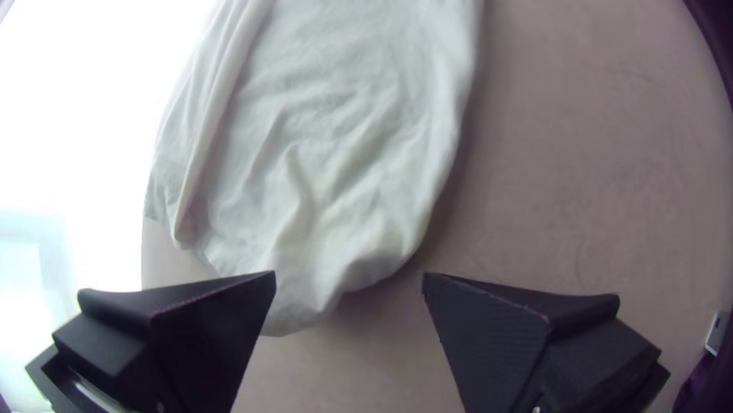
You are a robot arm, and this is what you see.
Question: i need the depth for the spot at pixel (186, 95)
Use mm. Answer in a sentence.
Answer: The distance from the camera to the spot at pixel (186, 95) comes out to 261 mm.

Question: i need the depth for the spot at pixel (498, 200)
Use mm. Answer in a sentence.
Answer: The distance from the camera to the spot at pixel (498, 200) comes out to 107 mm.

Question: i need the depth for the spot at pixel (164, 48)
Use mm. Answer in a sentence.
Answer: The distance from the camera to the spot at pixel (164, 48) comes out to 353 mm.

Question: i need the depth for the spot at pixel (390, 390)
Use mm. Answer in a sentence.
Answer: The distance from the camera to the spot at pixel (390, 390) comes out to 126 mm.

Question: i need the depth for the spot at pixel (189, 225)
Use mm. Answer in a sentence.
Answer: The distance from the camera to the spot at pixel (189, 225) comes out to 226 mm.

